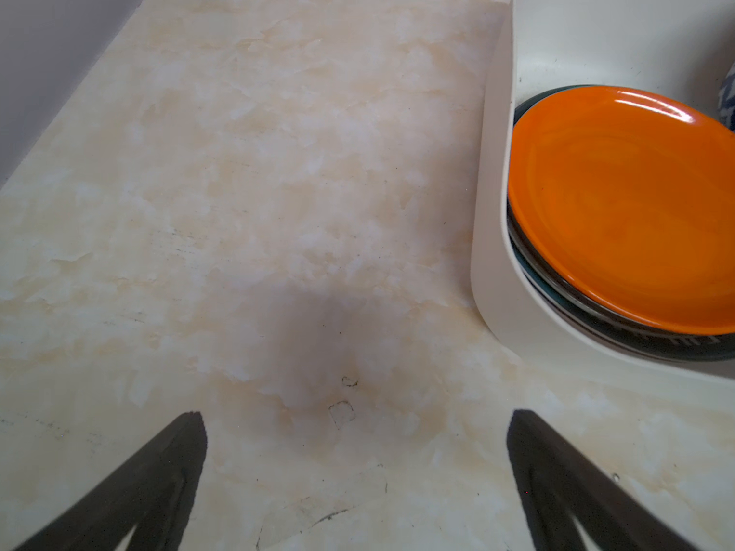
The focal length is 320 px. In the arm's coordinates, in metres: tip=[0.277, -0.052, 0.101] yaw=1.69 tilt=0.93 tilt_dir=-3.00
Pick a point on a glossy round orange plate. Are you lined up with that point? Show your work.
Glossy round orange plate: pixel (654, 210)
Where the gripper would land if lowered vertically: (352, 432)
Error right in the image ≈ 0.179 m
Error up in the image ≈ 0.105 m
Image right, in the arm's axes = (cos(yaw), sin(yaw)) = (cos(1.69), sin(1.69)) = (-0.119, 0.993)
Image up, in the arm's axes = (-sin(yaw), cos(yaw)) = (-0.993, -0.119)
Move = error right × image right + error up × image up = 0.179 × (-0.119, 0.993) + 0.105 × (-0.993, -0.119) = (-0.126, 0.165) m
Goal = tip + move = (0.277, -0.052) + (-0.126, 0.165) = (0.151, 0.113) m
Distance to move = √((-0.126)² + 0.165²) = 0.208 m
Lined up (within 0.02 m)? 0.208 ≥ 0.02, so no
